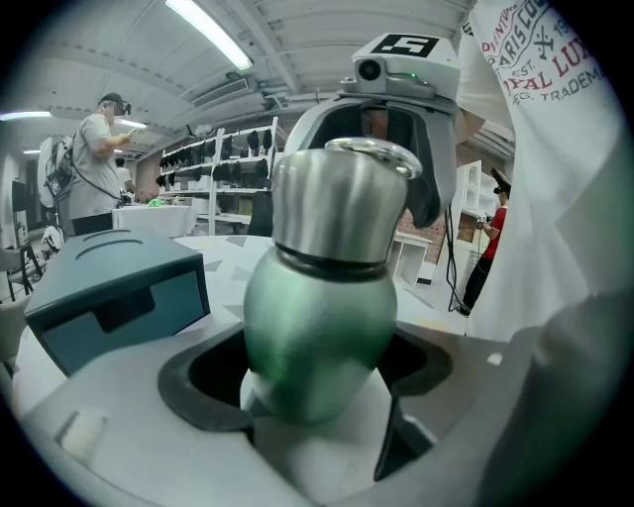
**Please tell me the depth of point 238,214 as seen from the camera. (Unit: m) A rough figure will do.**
Point 238,214 is at a depth of 2.32 m.

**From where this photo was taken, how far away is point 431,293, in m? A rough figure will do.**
The estimated depth of point 431,293 from the camera is 1.86 m.

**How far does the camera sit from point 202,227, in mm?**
Relative to the camera, point 202,227 sits at a depth of 2259 mm.

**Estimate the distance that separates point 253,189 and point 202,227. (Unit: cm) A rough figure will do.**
The vector from point 253,189 to point 202,227 has a length of 126 cm.

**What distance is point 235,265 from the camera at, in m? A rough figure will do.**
The estimated depth of point 235,265 from the camera is 0.27 m.

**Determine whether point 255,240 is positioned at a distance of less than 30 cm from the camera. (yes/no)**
no

